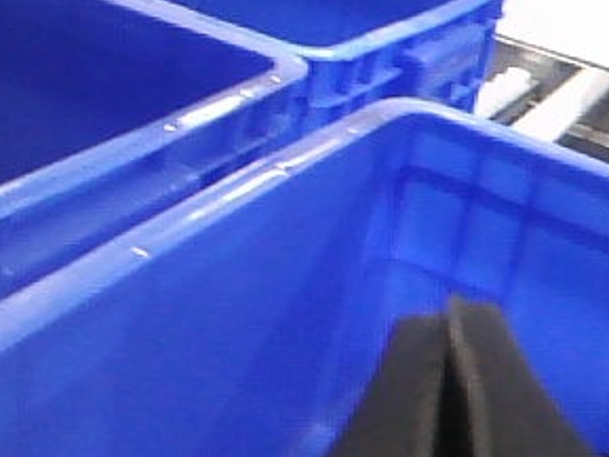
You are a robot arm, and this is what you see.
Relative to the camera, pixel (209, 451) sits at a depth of 41.9 centimeters.
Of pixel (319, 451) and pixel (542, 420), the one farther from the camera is pixel (319, 451).
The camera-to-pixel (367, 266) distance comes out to 50.4 centimeters.
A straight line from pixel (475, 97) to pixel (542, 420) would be 69.4 centimeters long.
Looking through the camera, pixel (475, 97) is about 76.6 centimeters away.
